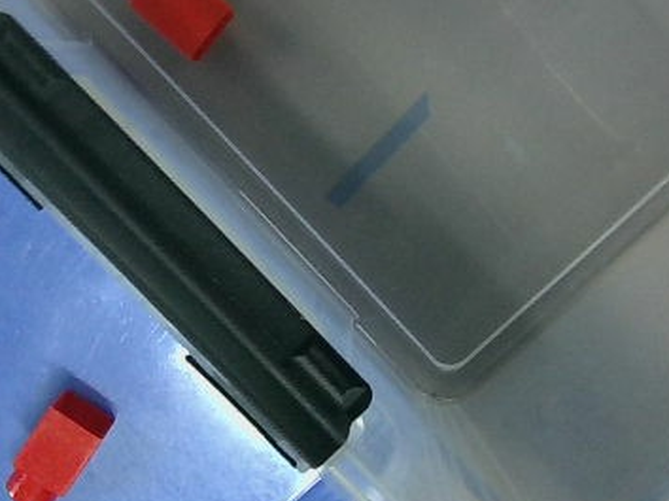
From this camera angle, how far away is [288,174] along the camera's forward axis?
0.448 meters

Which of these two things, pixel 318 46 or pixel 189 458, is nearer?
pixel 318 46

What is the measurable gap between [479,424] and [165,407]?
0.165 m

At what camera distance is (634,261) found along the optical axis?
45.2 cm

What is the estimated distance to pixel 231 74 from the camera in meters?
0.440

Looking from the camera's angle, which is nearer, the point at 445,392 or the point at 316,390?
the point at 316,390

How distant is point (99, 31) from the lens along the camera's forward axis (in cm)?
43.2

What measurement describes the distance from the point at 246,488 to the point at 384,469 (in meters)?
0.185

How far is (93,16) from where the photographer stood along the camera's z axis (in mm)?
431

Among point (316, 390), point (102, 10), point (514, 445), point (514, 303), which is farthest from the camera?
point (514, 303)

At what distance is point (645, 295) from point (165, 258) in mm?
246

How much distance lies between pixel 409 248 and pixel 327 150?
66 mm

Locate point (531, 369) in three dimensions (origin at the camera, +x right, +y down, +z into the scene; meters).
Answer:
(0.100, 0.060, 0.445)

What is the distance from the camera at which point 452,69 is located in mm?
445

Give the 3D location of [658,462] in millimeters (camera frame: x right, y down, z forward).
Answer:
(119, 78, 323)

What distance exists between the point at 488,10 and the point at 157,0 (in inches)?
6.45

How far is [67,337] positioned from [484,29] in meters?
0.268

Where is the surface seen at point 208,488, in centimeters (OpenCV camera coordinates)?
(-6.8, 12.9, 47.2)

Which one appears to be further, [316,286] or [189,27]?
[316,286]

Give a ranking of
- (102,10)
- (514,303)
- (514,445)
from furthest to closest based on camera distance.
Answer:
(514,303) > (102,10) > (514,445)

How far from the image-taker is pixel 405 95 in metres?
0.446

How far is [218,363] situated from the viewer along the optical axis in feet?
0.948

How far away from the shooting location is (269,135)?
0.445 metres
